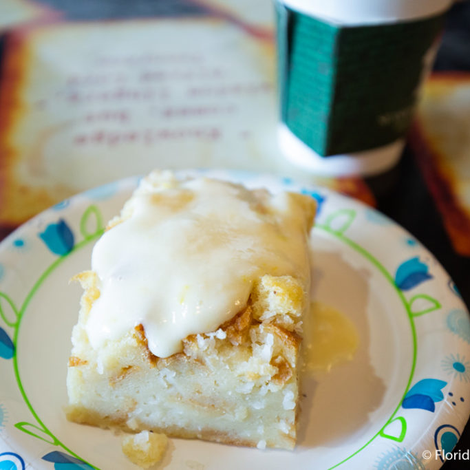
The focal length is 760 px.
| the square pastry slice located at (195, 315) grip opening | 0.09 m |
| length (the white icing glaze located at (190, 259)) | 0.10 m |
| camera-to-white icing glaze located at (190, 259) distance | 0.30 m |
